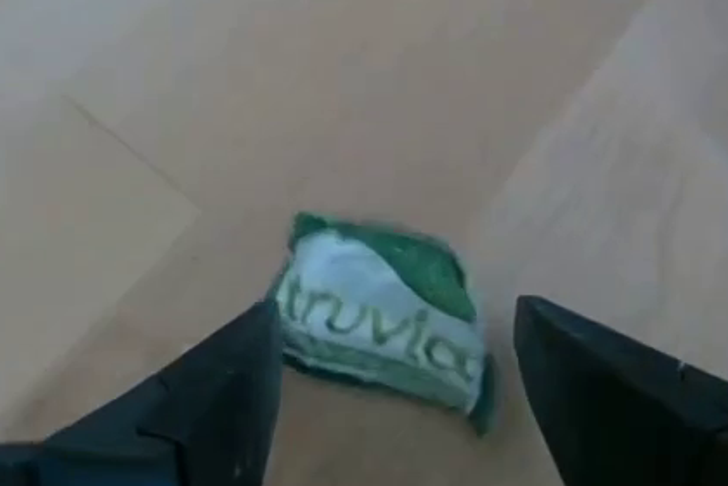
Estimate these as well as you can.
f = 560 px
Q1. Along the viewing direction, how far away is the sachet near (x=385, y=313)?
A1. 99 millimetres

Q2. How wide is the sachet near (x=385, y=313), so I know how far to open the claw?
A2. 40 millimetres

